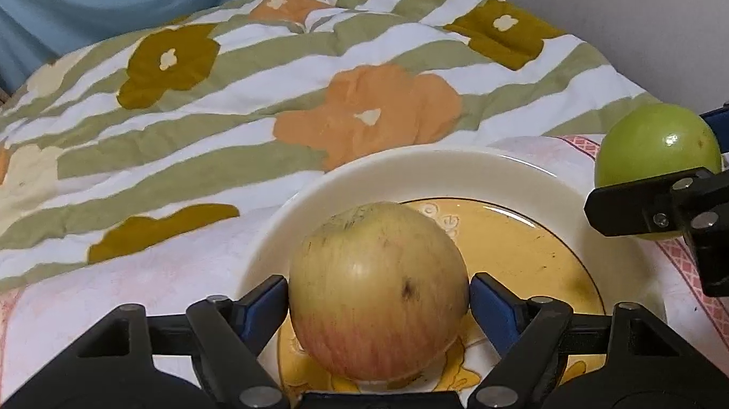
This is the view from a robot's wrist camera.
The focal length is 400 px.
> From this photo, how wide is the yellow-red apple seen at <379, 291> (mm)?
About 65 mm across.
> Say which is more distant from the camera: the yellow-red apple seen at <379, 291> or the cream plate.
Farther: the cream plate
> i need the depth for the green apple seen at <657, 154>
I need it in mm.
Roughly 114 mm.
